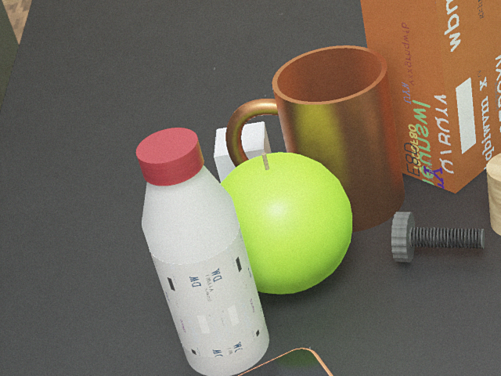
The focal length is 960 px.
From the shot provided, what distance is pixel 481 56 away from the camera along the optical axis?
56.7 cm

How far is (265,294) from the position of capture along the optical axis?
557 mm

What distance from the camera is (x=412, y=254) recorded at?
55.3 cm

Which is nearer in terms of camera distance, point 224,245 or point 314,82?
point 224,245

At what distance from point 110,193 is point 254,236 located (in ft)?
0.649

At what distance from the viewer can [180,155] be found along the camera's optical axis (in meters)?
0.444

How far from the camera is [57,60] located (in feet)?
2.875

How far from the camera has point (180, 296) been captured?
481 millimetres

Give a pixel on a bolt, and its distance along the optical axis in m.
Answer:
(429, 237), 0.541 m

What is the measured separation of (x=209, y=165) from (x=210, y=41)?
19.9 centimetres

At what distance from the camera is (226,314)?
1.597ft

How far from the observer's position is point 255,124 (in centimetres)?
64.9

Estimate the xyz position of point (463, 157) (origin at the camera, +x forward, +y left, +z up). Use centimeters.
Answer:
(58.9, -13.0, 1.8)

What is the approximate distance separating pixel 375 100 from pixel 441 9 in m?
0.062

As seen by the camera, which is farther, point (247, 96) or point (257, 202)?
point (247, 96)

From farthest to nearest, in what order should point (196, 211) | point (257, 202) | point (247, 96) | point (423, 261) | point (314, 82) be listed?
point (247, 96) → point (314, 82) → point (423, 261) → point (257, 202) → point (196, 211)

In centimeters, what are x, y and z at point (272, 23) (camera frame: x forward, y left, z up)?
(84.8, -1.9, 14.6)

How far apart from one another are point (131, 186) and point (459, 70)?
249 millimetres
